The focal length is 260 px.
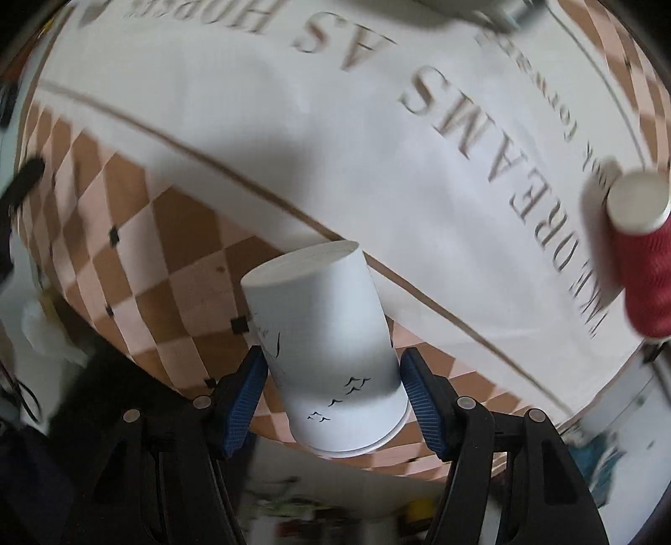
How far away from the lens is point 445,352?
6.46 inches

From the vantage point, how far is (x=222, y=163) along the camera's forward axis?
0.112 meters

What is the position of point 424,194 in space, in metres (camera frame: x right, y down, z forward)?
(0.044, -0.044, 0.115)

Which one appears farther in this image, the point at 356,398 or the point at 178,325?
the point at 178,325

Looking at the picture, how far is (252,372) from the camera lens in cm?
9.1

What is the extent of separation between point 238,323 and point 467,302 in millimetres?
146

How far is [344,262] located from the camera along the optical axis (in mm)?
87

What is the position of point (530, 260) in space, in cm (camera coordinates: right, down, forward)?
(12.3, -1.5, 12.7)

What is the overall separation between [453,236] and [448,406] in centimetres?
8.8

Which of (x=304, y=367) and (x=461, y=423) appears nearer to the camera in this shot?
(x=461, y=423)

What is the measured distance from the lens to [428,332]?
156 millimetres

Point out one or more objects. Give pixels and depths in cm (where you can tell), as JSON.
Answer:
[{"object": "white paper cup", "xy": [323, 348], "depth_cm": 8.8}, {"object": "red cup", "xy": [642, 252]}]

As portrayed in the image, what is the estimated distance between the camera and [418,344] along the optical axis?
16.1 cm

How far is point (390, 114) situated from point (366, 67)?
2.6 centimetres

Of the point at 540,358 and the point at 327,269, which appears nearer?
the point at 327,269

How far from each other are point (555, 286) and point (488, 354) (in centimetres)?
7.3

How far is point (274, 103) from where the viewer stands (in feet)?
0.319

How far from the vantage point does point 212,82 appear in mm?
90
